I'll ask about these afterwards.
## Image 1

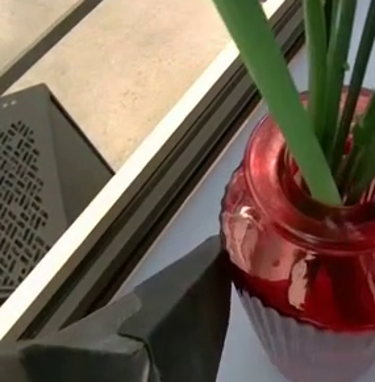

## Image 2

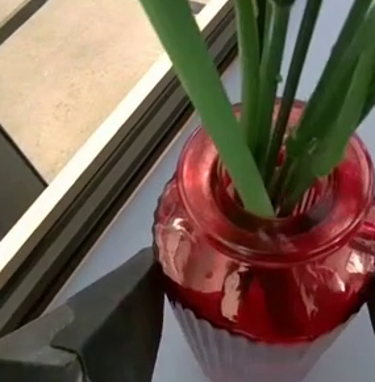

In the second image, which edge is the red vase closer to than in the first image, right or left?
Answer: left
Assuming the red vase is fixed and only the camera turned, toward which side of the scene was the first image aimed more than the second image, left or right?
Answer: left
